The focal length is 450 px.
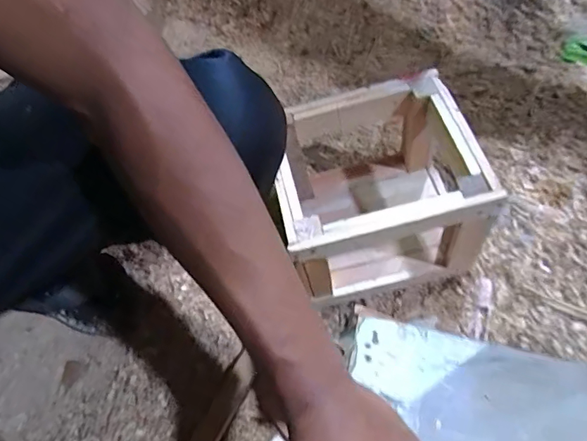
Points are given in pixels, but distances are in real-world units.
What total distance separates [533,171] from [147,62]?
542 mm

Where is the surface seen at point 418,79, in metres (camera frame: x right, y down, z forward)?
(0.131, -0.147, 0.469)

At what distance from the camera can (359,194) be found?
582 mm

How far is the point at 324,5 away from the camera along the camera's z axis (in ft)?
2.50

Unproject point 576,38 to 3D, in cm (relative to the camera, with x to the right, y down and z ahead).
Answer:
(44.2, -28.4, 69.6)

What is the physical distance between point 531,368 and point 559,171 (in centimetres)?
36.7

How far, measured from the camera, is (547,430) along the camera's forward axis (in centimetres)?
31.7

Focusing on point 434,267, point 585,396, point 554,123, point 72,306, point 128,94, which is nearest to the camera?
point 128,94

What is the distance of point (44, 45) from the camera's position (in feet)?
0.68

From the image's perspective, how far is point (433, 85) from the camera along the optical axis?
46.0 centimetres

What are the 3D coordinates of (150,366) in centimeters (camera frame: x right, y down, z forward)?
(-17.3, 17.6, 53.8)

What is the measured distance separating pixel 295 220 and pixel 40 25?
25.5 centimetres

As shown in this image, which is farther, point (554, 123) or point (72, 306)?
point (554, 123)

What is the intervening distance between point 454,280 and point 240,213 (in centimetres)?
35.9

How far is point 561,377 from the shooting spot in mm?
331

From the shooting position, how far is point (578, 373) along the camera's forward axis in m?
0.33

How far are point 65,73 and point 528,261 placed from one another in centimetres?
54.0

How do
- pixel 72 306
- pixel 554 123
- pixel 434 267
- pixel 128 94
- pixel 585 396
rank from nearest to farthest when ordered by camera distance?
pixel 128 94 → pixel 585 396 → pixel 434 267 → pixel 72 306 → pixel 554 123

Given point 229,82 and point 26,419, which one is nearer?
point 229,82

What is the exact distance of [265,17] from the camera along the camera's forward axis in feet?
2.47

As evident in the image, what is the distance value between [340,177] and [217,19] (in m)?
0.39

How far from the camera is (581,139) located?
2.011 ft
